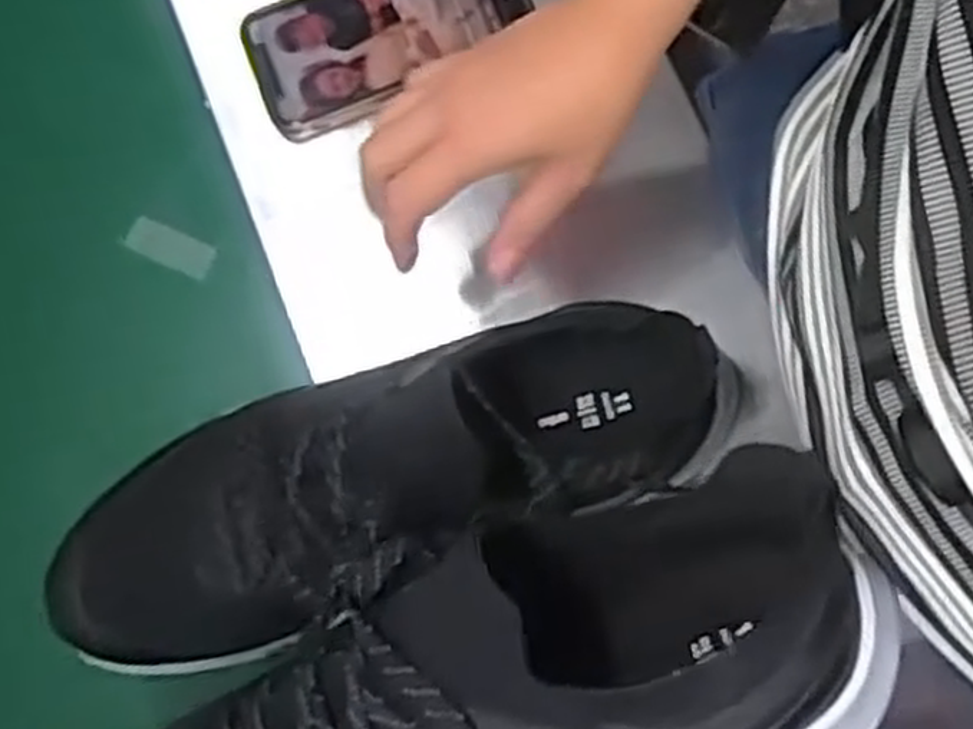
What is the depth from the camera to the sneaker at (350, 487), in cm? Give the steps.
Opposite edges: (48, 622), (716, 342)
True span across the view ≈ 30.4 cm
Span in pixels = √((716 - 48)² + (622 - 342)²) = 724 px
Focal length ≈ 1080 px
Distance = focal length × true span / span in pixels = 1080 × 30.4 / 724 = 45.3 cm
